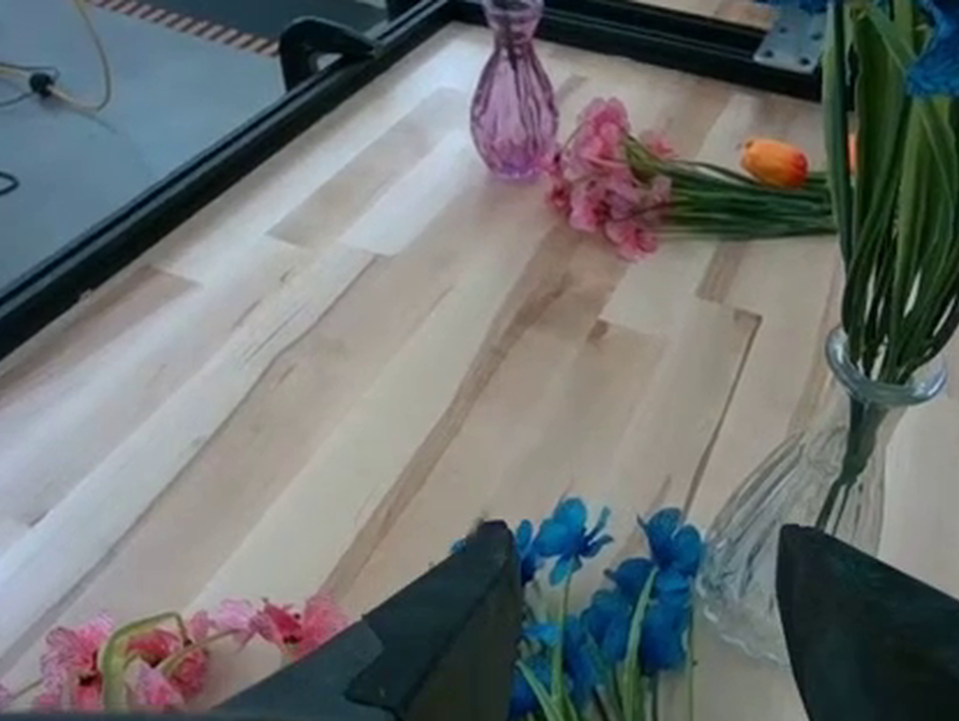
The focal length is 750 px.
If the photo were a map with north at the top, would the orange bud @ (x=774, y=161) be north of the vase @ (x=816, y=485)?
yes
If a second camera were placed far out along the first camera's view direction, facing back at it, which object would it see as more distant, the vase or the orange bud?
the vase
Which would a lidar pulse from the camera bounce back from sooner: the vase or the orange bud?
the vase
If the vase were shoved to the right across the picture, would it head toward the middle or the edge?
the edge
